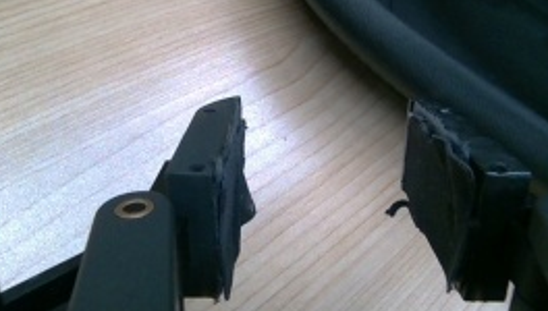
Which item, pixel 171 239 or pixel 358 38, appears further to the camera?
pixel 358 38

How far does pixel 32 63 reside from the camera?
0.496 ft

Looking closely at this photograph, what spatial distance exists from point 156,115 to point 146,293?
0.354ft

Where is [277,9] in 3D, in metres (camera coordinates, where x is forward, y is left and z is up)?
(0.186, -0.001, 0.062)

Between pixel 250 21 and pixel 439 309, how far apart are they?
0.131 m

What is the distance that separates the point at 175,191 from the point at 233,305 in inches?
3.19

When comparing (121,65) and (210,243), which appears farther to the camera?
(121,65)

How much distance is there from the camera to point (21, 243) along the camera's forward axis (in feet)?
0.440

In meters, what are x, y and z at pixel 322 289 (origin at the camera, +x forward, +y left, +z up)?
(0.154, -0.016, -0.045)

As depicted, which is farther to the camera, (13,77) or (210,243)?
(13,77)

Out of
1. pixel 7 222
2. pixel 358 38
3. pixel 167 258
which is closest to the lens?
pixel 167 258

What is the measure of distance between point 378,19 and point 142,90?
8.7cm

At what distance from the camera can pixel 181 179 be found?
0.074 m

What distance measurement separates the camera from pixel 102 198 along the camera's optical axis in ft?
0.473

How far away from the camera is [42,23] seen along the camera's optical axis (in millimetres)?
156

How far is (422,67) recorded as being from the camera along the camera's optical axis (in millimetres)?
147

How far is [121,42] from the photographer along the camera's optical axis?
0.533ft

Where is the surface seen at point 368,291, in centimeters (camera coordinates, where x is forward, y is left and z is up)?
(15.8, -3.3, -4.7)

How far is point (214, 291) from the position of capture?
0.082 meters

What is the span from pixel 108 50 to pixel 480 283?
138 mm

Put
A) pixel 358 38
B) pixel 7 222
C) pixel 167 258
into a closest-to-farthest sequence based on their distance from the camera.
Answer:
1. pixel 167 258
2. pixel 7 222
3. pixel 358 38

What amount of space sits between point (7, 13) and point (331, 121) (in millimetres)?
122

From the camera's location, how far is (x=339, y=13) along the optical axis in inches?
6.27
